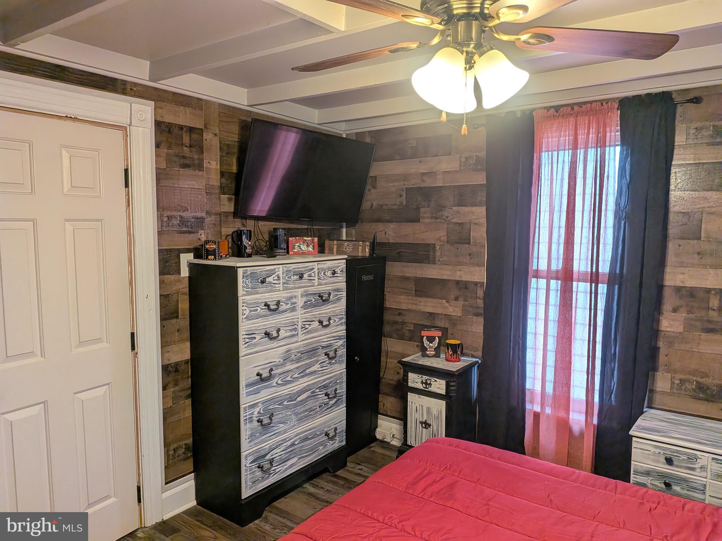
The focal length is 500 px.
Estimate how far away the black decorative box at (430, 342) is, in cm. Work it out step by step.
Edge pixels: (431, 327), (431, 357)
Actual size ~ 19.0 cm
Size in the image = 357 - 327 = 30 px
Distance from the camera = focal length * actual size / size in the image = 500 * 19.0 / 30 = 316.7 cm
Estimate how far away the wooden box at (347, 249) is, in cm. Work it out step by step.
Edge pixels: (324, 246), (370, 249)
Actual size ~ 31.4 cm
Size in the image = sqrt((370 - 324)**2 + (249 - 246)**2) = 46 px
Distance from the camera = focal length * actual size / size in the image = 500 * 31.4 / 46 = 341.3 cm
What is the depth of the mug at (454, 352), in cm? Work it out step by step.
Edge pixels: (453, 339), (453, 362)
Actual size ~ 14.3 cm
Size in the image = 362 - 339 = 23 px
Distance from the camera = focal length * actual size / size in the image = 500 * 14.3 / 23 = 310.9 cm
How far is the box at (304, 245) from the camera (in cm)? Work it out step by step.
Edge pixels: (288, 245), (318, 245)
Actual size ~ 19.0 cm
Size in the image = 318 - 288 = 30 px
Distance from the camera = focal length * actual size / size in the image = 500 * 19.0 / 30 = 316.7 cm
